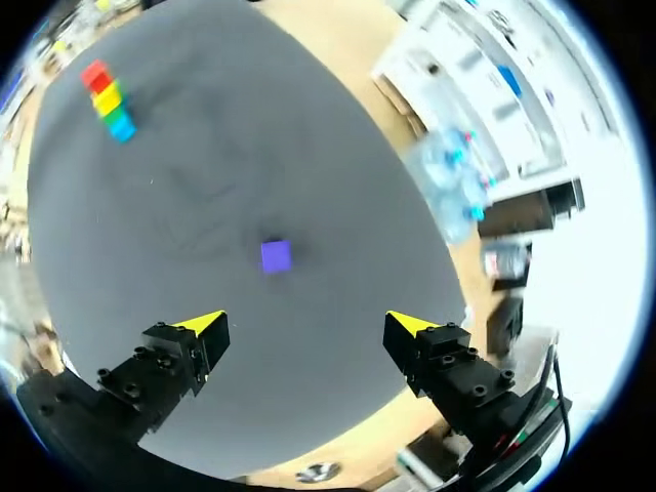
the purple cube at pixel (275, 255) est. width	31 millimeters
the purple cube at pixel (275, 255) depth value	219 millimeters
